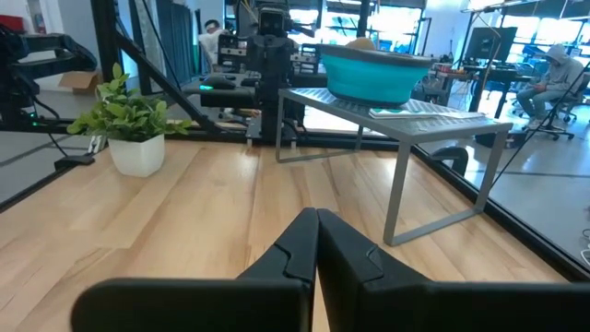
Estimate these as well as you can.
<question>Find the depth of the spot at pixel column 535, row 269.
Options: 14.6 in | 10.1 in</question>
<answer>14.6 in</answer>
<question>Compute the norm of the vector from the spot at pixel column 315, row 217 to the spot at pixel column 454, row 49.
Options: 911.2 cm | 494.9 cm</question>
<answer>494.9 cm</answer>
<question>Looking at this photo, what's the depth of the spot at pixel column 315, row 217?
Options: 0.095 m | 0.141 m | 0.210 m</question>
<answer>0.095 m</answer>
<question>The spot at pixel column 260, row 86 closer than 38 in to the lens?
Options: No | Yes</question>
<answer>Yes</answer>
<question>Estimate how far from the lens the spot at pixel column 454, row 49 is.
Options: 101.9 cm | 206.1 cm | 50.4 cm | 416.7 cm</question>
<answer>416.7 cm</answer>
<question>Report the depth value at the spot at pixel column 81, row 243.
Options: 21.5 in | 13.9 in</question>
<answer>13.9 in</answer>
